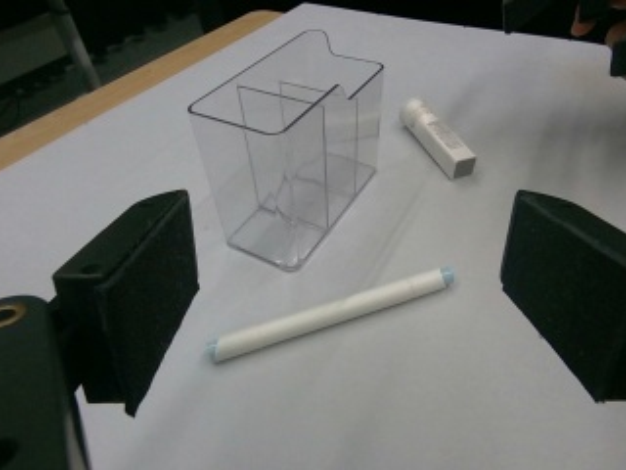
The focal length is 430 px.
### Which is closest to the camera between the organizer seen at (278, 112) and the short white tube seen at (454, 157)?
organizer

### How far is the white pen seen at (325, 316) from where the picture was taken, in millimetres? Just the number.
240

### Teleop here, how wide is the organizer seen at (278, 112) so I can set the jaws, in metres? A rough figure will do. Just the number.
0.12

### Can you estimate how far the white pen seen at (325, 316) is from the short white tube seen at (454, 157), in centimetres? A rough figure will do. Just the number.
17

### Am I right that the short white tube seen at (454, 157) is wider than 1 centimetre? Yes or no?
yes

